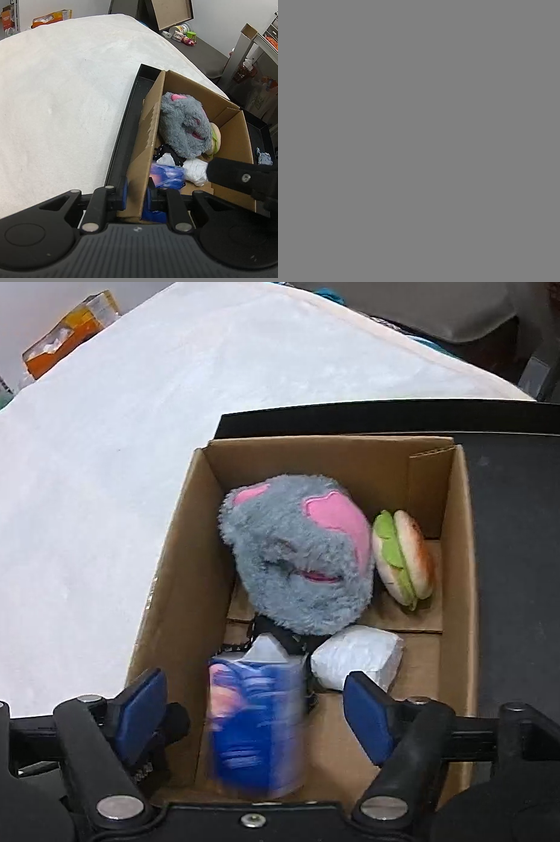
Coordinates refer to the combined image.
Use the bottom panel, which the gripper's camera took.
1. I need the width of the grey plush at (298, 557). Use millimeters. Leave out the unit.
79
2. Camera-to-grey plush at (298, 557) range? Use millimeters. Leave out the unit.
229
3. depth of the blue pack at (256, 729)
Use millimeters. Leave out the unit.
224
